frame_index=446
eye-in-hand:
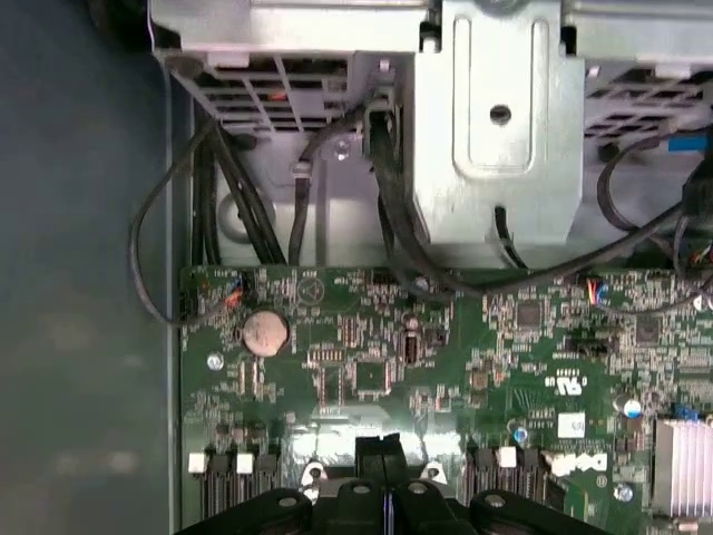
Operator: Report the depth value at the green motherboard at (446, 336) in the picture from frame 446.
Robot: 206 mm
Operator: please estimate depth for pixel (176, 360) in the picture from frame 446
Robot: 202 mm
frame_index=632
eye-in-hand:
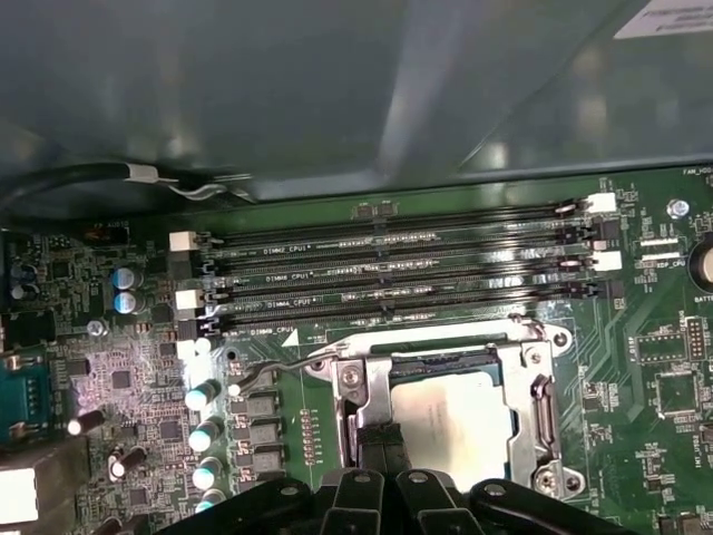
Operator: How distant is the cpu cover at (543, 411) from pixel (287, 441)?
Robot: 97 mm
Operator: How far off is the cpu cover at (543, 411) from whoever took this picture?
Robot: 164 mm
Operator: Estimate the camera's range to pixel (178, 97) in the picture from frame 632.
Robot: 84 mm
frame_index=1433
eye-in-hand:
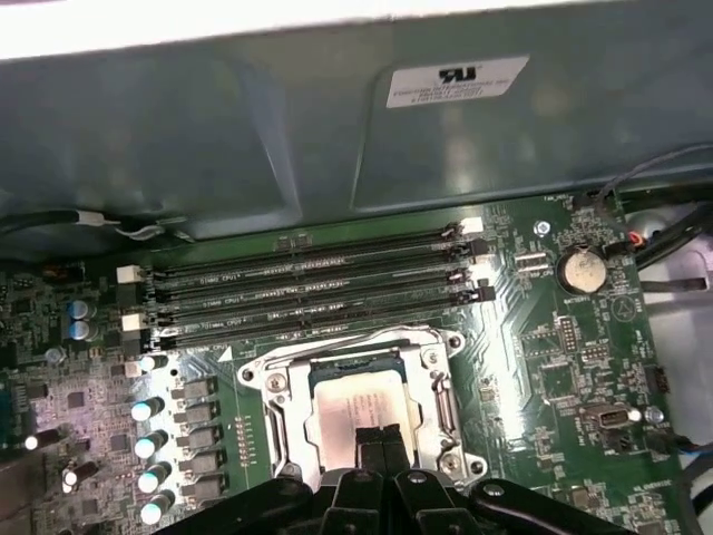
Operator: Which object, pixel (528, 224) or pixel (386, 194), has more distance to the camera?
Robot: Pixel (528, 224)
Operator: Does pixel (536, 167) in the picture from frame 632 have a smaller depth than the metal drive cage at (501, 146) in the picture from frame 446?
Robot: No
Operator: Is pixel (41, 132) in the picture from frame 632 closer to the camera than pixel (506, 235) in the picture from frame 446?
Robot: Yes
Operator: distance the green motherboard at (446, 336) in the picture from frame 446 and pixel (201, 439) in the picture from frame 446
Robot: 124 mm
